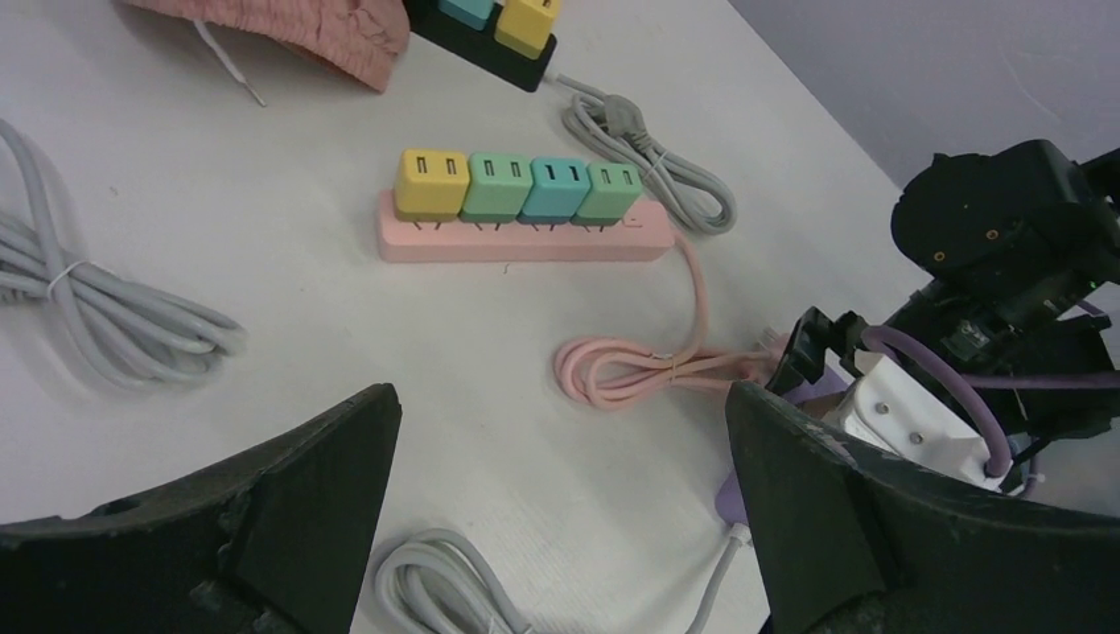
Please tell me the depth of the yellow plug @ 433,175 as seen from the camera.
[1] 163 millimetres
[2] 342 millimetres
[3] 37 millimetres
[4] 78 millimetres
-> [2]
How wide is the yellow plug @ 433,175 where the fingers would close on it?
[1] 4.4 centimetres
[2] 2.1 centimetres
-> [1]
